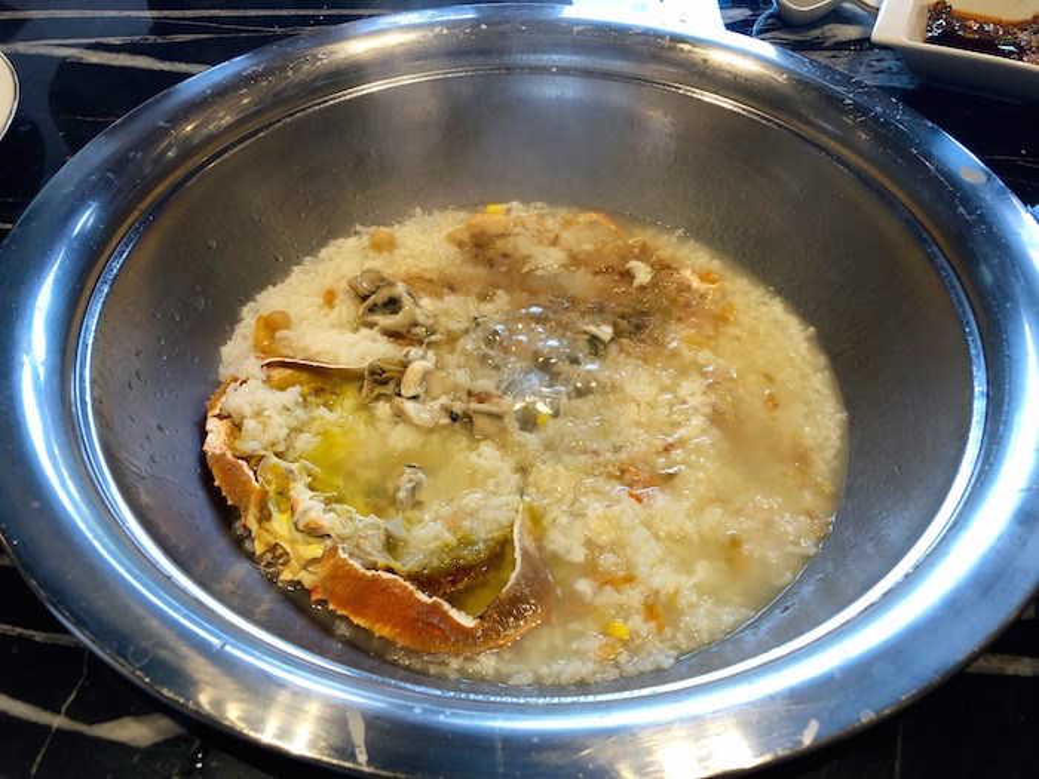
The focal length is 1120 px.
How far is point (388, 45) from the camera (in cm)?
49.0
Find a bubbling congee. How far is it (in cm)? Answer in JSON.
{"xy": [526, 439], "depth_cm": 43.1}
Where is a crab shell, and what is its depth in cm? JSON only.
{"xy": [392, 589], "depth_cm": 37.3}
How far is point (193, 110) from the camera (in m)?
0.45
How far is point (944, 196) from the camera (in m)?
0.42
